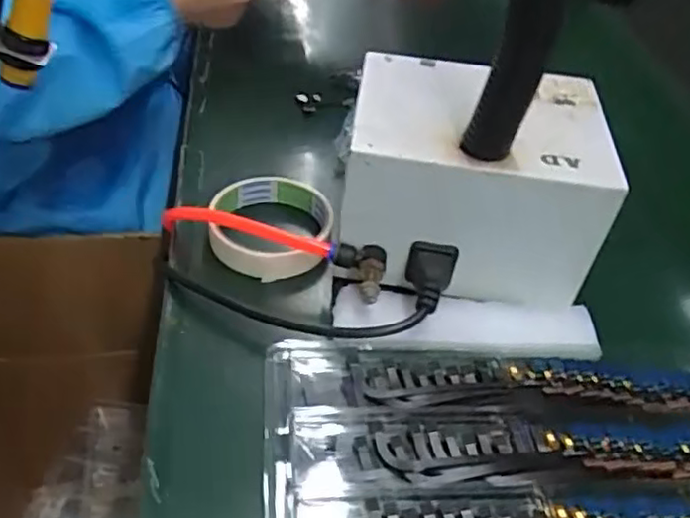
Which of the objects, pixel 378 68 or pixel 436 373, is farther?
pixel 378 68

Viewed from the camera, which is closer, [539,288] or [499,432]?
[499,432]

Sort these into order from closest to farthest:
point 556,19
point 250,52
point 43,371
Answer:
point 556,19 → point 250,52 → point 43,371

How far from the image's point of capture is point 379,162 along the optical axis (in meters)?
0.366

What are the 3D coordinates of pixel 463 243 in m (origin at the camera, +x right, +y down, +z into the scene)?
(0.071, -0.009, 0.404)

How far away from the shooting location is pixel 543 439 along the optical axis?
0.351 metres

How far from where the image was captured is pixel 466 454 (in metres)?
0.339

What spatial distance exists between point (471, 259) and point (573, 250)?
5.9cm

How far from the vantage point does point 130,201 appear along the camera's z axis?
2.421 feet

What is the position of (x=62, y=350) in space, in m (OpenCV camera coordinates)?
(-0.355, 0.116, 0.812)

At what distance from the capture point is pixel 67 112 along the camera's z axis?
545 millimetres

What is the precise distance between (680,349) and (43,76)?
1.635 ft

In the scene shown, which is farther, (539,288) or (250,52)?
(250,52)

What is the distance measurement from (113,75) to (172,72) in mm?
264

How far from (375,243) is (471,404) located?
0.372 ft

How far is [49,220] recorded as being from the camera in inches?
26.97

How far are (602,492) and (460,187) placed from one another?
0.566 ft

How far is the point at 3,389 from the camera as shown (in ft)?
2.714

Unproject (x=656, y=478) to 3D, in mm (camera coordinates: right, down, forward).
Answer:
(157, 111, 343)

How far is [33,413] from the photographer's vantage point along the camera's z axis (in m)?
0.851

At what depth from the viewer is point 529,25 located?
1.017ft

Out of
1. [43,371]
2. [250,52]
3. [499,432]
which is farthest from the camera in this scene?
[43,371]

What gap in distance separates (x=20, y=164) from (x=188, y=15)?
0.810 ft
